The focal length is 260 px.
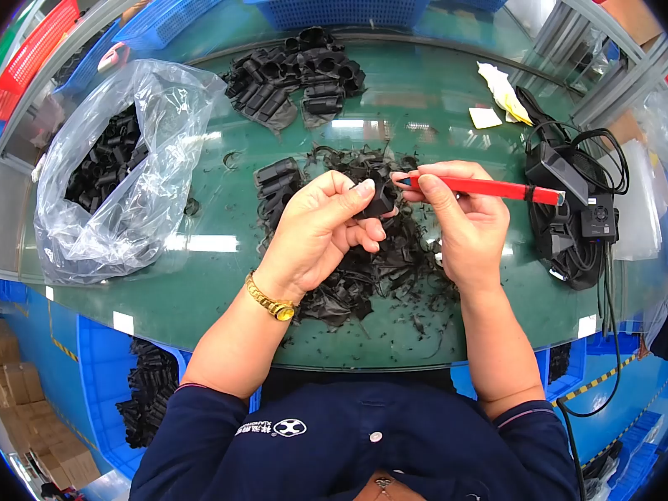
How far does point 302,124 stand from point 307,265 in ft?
0.844

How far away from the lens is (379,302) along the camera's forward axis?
0.323 m

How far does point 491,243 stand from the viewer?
184 mm

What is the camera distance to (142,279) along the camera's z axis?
346 millimetres

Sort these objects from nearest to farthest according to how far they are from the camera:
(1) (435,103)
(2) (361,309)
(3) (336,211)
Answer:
(3) (336,211) → (2) (361,309) → (1) (435,103)

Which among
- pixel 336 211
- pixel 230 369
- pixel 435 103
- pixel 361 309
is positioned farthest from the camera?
pixel 435 103

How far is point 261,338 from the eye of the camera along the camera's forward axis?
0.819 ft

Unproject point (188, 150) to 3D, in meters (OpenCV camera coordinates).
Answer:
(-0.229, -0.154, 0.334)

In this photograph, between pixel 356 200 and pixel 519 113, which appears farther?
pixel 519 113

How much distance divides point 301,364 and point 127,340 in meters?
0.733

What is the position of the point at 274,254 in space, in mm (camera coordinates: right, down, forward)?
(-52, 4, 223)

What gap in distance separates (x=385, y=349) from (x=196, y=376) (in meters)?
0.245

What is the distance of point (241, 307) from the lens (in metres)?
0.241

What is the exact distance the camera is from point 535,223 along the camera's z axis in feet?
1.018

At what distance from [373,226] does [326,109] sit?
244 millimetres

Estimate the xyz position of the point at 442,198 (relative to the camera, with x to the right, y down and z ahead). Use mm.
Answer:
(90, -42, 196)

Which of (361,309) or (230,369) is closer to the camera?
(230,369)

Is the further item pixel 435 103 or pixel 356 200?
pixel 435 103

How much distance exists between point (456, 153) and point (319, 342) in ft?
2.206

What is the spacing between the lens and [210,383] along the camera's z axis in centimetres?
25.4

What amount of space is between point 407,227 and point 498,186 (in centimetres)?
15.3

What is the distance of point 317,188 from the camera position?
241 millimetres

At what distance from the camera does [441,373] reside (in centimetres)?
47.4
